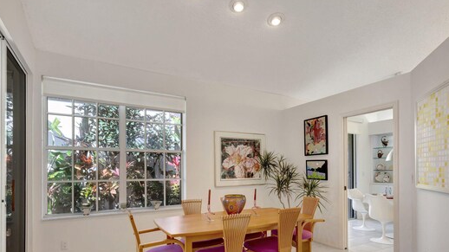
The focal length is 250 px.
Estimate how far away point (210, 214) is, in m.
2.886
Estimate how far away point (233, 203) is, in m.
2.744
